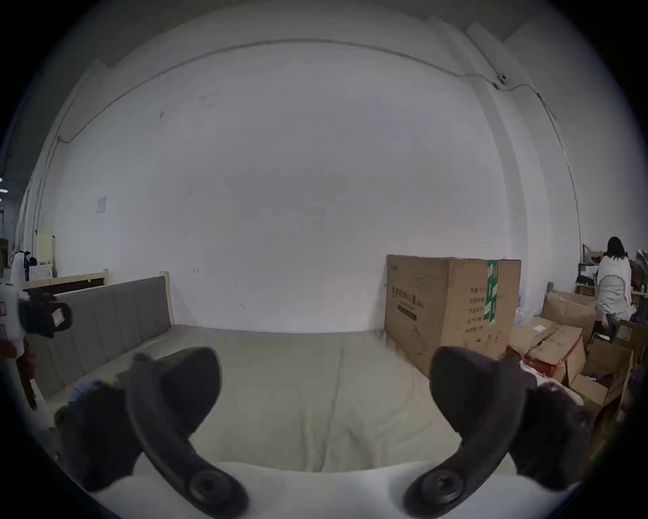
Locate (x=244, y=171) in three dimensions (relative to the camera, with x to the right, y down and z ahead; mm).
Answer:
(-520, -581, 1104)

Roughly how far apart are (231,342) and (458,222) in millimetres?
1740

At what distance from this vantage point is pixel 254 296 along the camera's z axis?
114.1cm

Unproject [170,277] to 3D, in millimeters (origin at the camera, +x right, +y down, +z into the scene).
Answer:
(-1098, 126, 1082)

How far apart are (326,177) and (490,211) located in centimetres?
143.2

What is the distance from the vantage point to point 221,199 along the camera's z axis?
110.1 cm

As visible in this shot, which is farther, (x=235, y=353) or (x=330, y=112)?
(x=330, y=112)

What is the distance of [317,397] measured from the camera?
1.831 ft

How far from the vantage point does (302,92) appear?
109.6 centimetres

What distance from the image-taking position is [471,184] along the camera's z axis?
46.84 inches

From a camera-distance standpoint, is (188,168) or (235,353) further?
(188,168)

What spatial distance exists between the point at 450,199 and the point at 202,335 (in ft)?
6.384

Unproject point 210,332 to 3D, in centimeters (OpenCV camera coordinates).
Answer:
(-72.4, 46.4, 102.7)

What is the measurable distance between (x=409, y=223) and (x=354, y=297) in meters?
0.614

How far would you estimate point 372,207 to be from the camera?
3.826 ft

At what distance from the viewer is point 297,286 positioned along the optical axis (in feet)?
3.801

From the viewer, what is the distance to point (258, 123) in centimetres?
109.1

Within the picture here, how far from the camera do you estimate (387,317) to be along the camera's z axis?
1.150m

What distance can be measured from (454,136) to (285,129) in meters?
1.384

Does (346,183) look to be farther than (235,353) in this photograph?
Yes

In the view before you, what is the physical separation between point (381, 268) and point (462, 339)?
0.678 m
